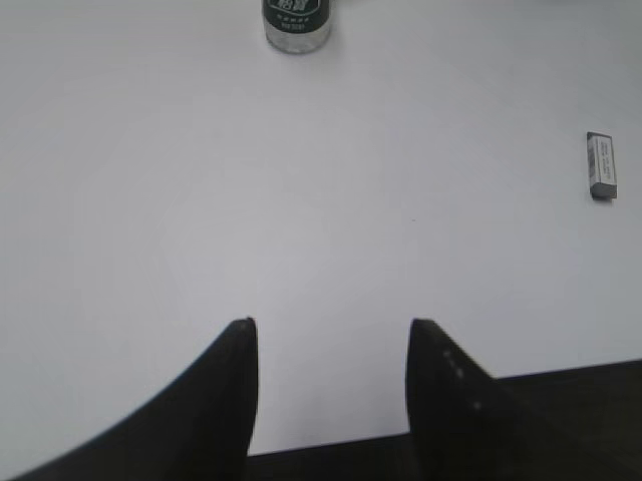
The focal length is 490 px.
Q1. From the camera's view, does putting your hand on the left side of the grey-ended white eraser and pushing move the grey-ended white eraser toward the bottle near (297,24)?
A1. no

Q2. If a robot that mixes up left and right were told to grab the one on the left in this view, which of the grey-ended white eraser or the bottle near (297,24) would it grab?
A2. the grey-ended white eraser

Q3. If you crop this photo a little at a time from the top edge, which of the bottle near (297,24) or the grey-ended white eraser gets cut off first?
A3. the bottle

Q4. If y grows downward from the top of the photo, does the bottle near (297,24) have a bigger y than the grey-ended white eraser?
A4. no

